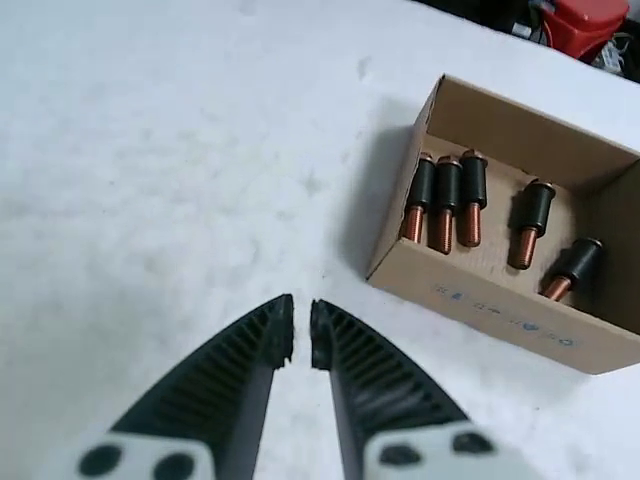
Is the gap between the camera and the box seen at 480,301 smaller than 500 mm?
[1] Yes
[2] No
[1]
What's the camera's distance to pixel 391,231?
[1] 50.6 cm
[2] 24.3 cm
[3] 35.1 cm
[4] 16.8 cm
[2]
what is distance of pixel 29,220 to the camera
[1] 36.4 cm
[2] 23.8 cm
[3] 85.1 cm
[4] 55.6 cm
[2]
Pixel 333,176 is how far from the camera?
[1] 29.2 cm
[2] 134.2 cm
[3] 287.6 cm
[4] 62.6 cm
[1]
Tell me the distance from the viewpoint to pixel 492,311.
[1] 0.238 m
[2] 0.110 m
[1]
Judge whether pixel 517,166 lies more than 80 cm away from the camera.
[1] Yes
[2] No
[2]
